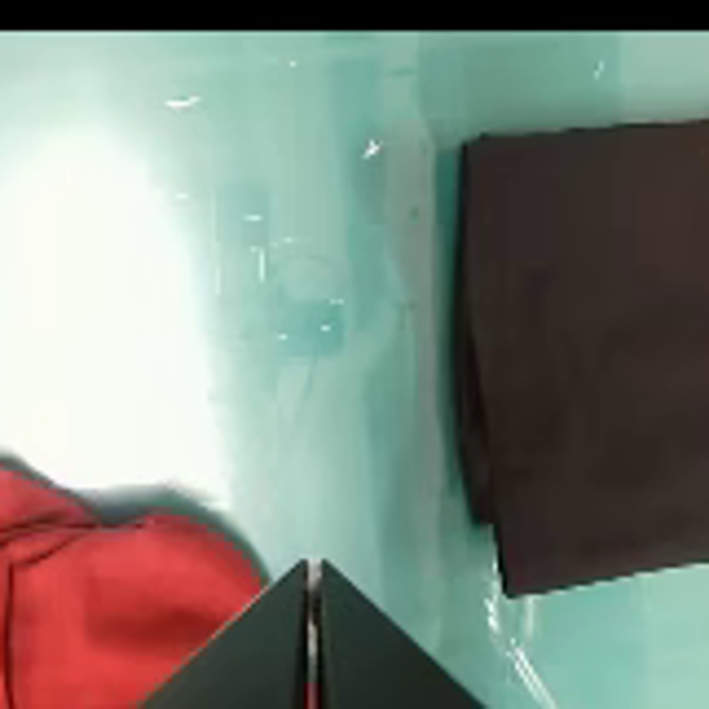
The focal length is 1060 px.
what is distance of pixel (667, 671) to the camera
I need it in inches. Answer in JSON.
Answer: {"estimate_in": 15.4}
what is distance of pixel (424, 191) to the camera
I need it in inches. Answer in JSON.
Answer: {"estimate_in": 14.3}
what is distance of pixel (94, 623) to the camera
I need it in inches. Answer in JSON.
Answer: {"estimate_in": 13.7}
